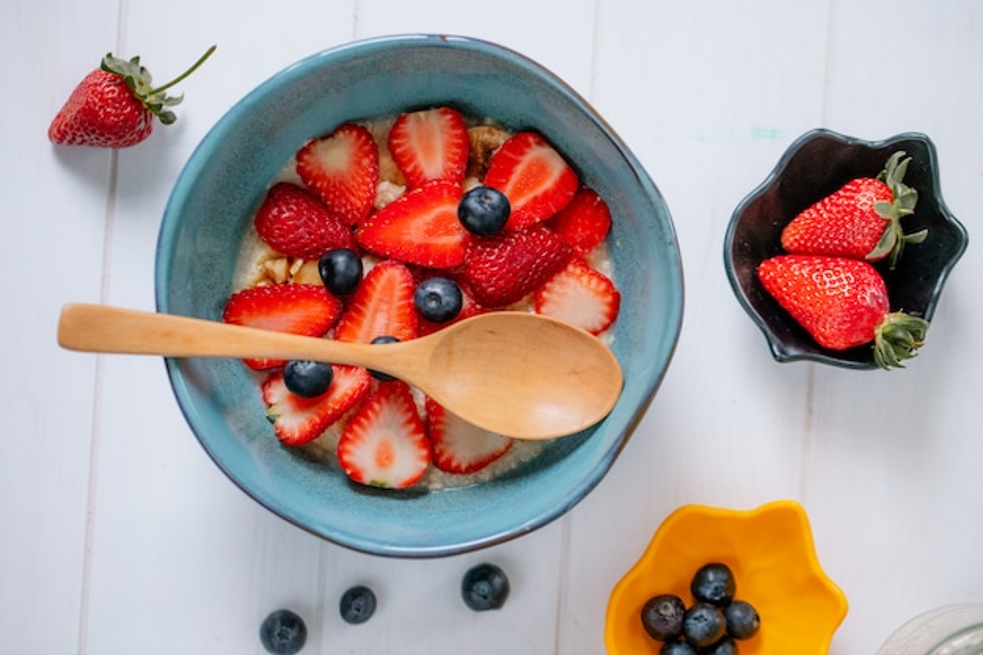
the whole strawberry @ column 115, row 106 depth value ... 0.518 meters.
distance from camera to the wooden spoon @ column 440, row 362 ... 0.493 meters.
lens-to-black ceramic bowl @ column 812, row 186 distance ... 0.533 meters.
